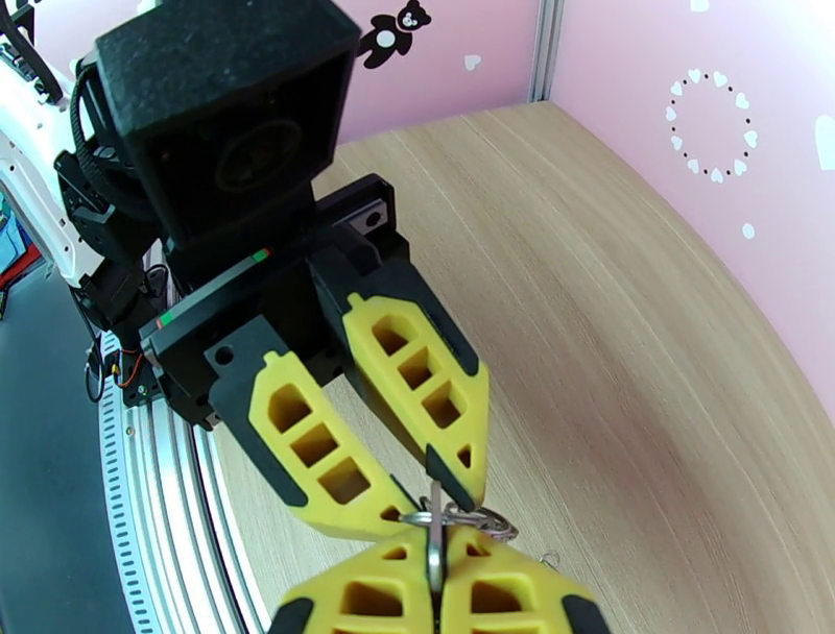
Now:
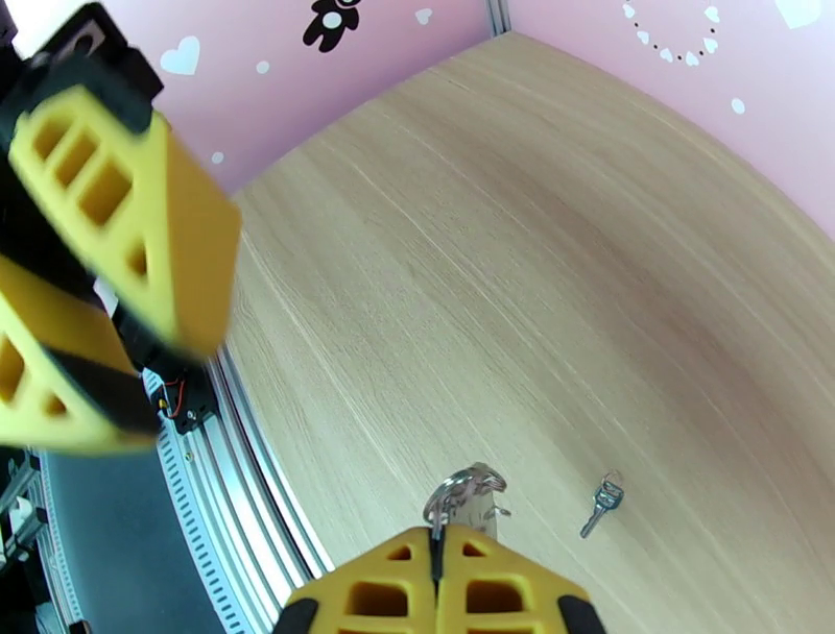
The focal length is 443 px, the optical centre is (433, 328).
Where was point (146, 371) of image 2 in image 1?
[108, 331]
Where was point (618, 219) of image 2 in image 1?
[607, 313]
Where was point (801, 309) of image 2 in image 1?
[759, 433]
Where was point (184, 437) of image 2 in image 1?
[129, 410]
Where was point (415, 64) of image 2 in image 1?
[449, 106]
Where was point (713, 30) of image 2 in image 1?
[746, 154]
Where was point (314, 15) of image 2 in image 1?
[371, 28]
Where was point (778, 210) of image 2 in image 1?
[758, 336]
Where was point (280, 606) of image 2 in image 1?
[191, 605]
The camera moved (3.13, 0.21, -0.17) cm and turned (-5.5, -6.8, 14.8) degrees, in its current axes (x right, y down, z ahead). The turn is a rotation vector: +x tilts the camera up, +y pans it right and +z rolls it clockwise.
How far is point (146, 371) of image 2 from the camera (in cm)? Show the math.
In image 1: (108, 331)
Lens distortion: too large to triangulate
Estimated depth ≈ 50.7 cm
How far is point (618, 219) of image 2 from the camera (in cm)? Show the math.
In image 1: (607, 313)
Lens distortion: too large to triangulate
Estimated depth ≈ 45.2 cm
